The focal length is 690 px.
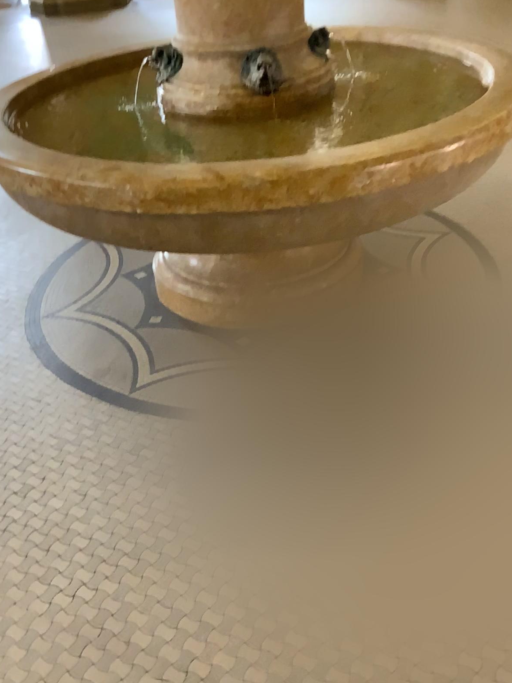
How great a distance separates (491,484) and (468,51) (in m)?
1.73

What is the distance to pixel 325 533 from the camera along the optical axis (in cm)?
180

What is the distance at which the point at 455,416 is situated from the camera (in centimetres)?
215

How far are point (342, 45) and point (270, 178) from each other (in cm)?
164

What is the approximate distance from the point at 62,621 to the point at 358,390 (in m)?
1.15

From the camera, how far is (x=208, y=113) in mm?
2342

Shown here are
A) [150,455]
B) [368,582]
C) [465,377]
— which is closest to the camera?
[368,582]

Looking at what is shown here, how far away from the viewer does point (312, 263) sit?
8.72 feet

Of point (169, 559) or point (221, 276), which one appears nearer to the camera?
point (169, 559)

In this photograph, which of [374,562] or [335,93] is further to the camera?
[335,93]

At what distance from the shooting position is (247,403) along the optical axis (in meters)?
2.28

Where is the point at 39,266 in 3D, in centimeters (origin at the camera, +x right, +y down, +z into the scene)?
(-101, -35, 323)

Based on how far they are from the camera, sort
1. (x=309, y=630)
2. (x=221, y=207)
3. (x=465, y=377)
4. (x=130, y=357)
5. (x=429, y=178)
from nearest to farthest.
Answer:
(x=309, y=630), (x=221, y=207), (x=429, y=178), (x=465, y=377), (x=130, y=357)

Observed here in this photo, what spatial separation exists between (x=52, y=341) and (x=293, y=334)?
93cm

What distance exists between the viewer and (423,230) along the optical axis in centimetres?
320

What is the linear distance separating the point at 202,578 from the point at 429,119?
1.77 meters

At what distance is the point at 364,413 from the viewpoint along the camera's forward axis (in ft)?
7.20

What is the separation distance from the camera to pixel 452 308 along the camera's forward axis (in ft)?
8.71

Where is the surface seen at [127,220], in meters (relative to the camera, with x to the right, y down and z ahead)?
(-0.36, -0.34, 1.94)

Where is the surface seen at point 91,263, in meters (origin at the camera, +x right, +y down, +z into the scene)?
(-0.76, -0.36, 3.19)

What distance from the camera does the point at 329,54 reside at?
2987 mm

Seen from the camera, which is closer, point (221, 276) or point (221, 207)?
point (221, 207)

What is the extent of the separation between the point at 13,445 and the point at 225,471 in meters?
0.69
